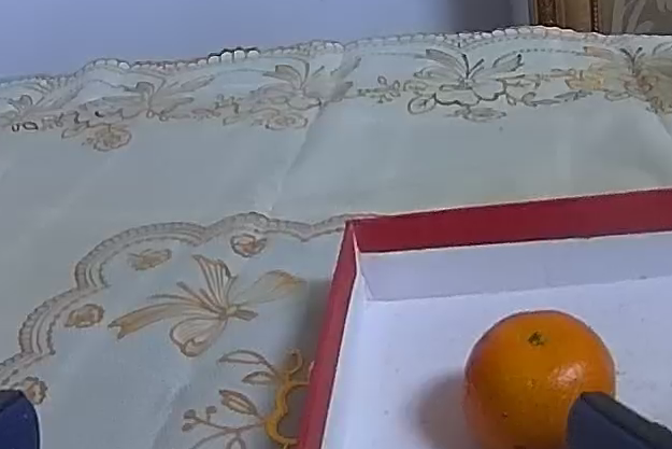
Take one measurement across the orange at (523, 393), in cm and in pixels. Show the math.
Real size: about 4.4 cm
Opposite edges: (482, 444), (581, 321)
Size in pixels = sqrt((581 - 482)^2 + (444 - 321)^2) = 158 px
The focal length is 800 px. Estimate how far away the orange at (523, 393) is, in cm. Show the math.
Distance = focal length * real size / size in pixels = 800 * 4.4 / 158 = 22.3 cm
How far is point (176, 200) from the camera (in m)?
0.424
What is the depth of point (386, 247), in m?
0.297
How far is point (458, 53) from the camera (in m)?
0.582
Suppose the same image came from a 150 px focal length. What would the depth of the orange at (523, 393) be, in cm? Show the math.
Distance = focal length * real size / size in pixels = 150 * 4.4 / 158 = 4.2 cm
